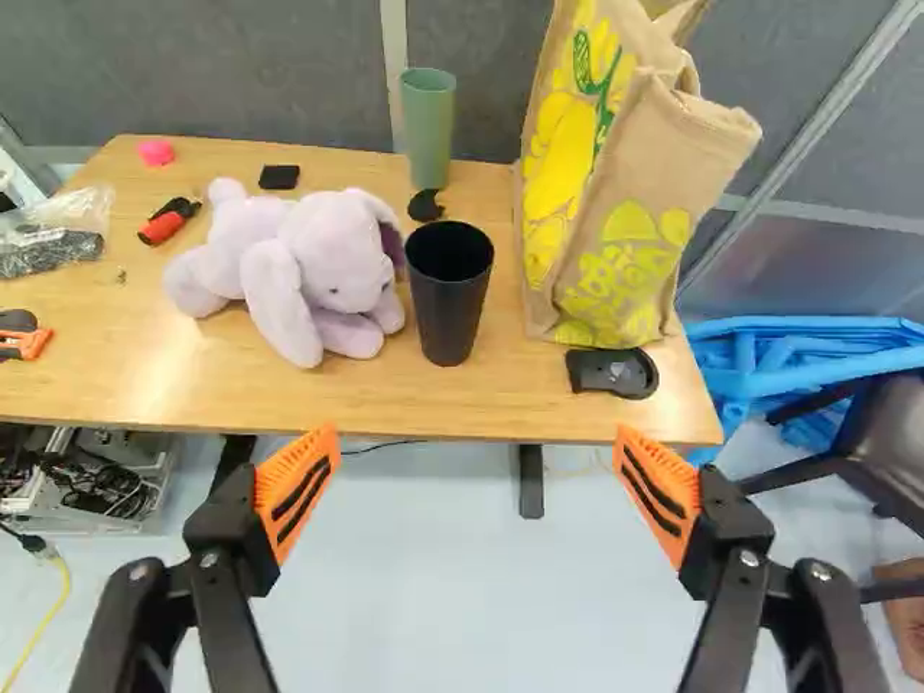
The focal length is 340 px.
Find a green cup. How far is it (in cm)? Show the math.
Pixel: (430, 124)
Edge pixels: (404, 129), (452, 129)
Size in pixels = 452 − 404 = 48 px
Real size ≈ 7.8 cm
Depth = focal length × real size ÷ size in pixels = 340 × 7.8 ÷ 48 = 55.2 cm
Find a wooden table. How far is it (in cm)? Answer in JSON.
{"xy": [477, 407], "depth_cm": 42.8}
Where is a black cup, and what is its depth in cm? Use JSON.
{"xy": [449, 289], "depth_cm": 31.7}
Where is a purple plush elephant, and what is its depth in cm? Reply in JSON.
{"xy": [295, 267], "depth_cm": 32.8}
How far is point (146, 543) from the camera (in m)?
0.88
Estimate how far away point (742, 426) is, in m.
1.24
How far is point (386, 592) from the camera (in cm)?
88.3
